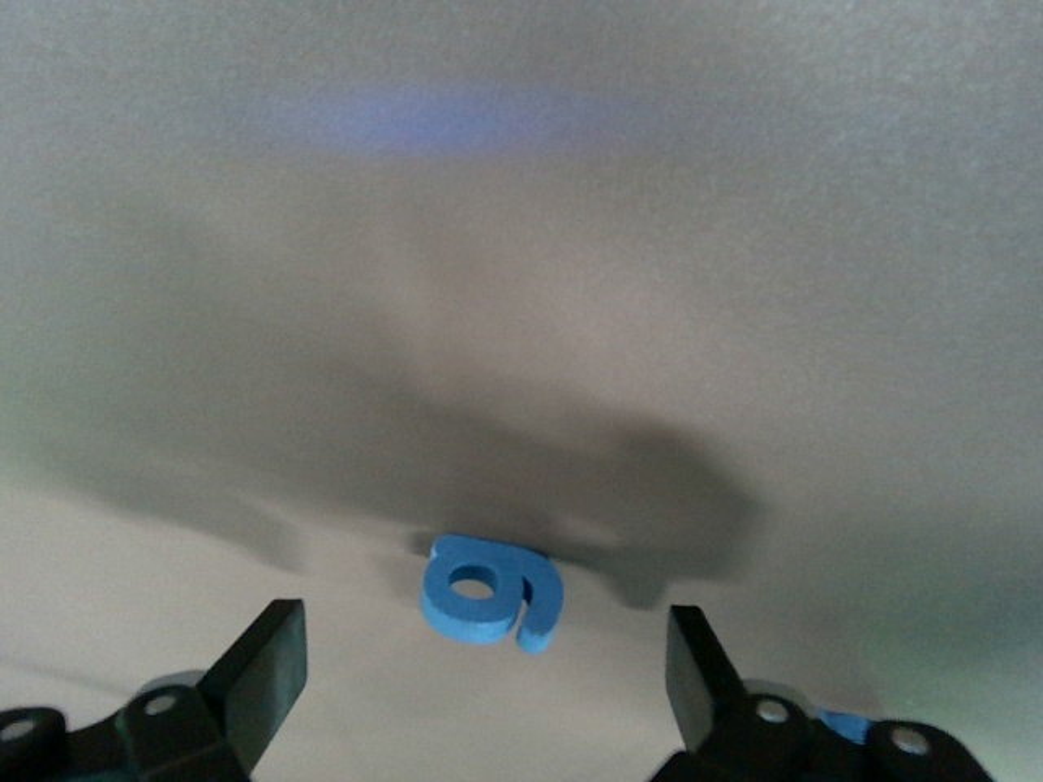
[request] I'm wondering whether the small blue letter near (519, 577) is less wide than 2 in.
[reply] Yes
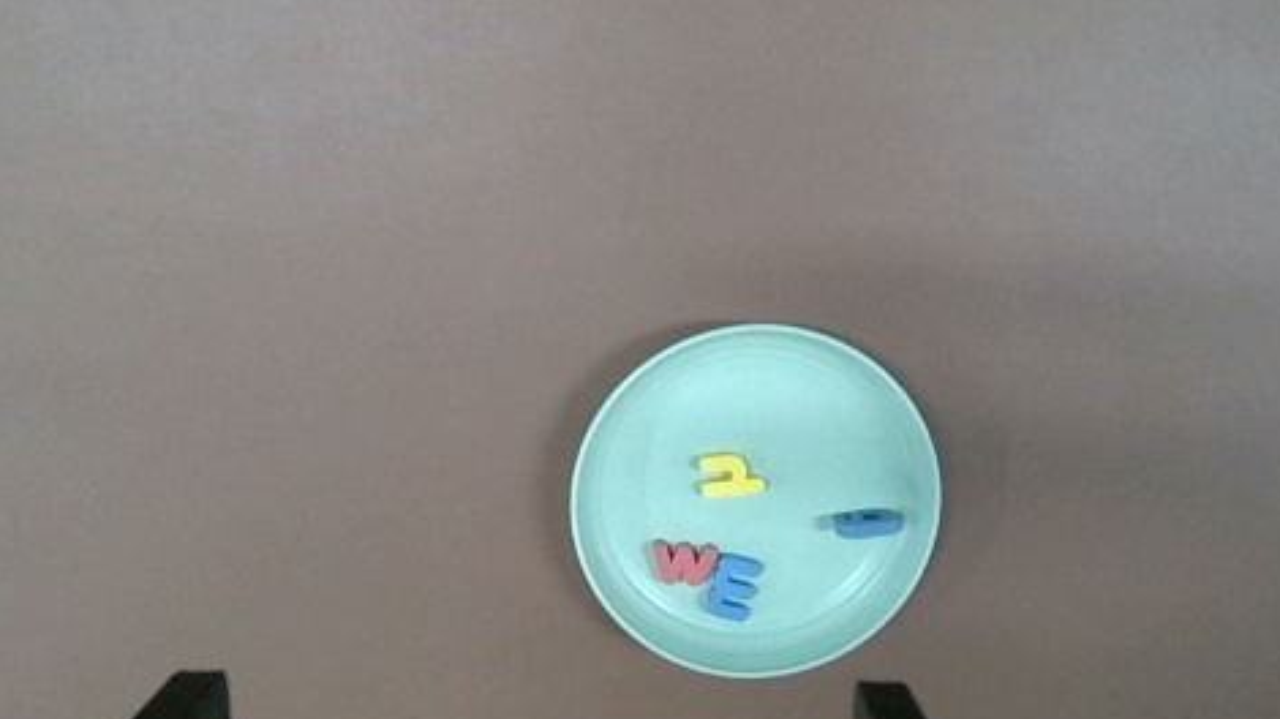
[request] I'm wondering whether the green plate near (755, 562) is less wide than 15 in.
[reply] Yes
